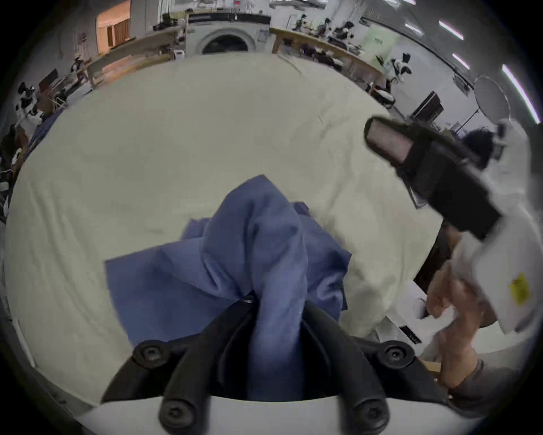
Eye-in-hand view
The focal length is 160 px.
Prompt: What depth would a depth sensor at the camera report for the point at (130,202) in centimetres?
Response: 16.1 cm.

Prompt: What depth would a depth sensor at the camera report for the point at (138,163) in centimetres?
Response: 18.3 cm.

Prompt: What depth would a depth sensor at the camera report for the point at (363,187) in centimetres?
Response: 27.7 cm.

